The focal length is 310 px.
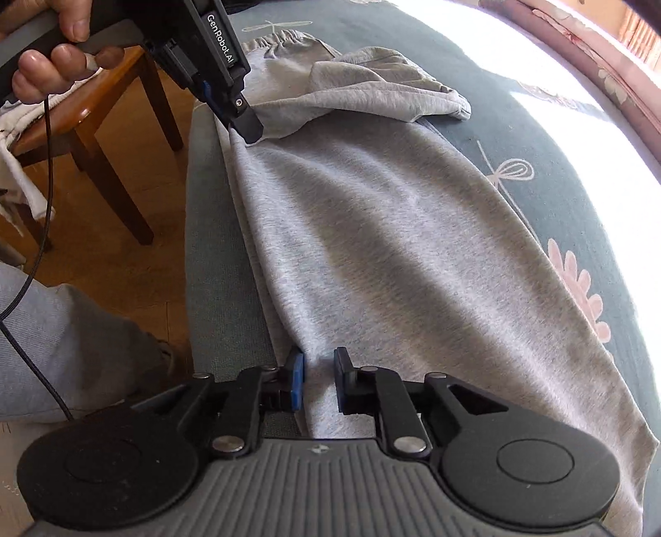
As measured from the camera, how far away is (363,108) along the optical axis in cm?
22.0

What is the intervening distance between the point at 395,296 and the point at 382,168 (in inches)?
4.73

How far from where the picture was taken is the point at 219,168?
0.777ft

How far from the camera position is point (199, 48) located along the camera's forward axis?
0.416 feet

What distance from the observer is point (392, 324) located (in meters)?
0.155

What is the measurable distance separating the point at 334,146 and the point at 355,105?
40 mm

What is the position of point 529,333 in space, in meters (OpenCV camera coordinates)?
(0.142, 0.034, 0.173)

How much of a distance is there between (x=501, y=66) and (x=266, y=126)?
1.518 feet

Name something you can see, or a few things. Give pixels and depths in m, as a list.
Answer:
- grey sweatpants (393,256): 0.165 m
- wooden floor (103,264): 0.775 m
- wooden chair (90,114): 0.414 m

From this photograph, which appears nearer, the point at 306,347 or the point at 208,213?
the point at 306,347

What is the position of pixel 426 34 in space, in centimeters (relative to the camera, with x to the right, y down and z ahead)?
(19.1, -45.1, 39.4)

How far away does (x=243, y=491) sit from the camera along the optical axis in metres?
0.045

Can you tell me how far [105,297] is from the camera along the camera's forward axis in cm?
73.2

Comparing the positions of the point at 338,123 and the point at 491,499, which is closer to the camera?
the point at 491,499

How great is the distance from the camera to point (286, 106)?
21.3 centimetres

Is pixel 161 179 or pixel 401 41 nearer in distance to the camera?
pixel 401 41

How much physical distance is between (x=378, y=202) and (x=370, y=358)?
0.309 ft

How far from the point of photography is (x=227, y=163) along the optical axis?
0.233 m
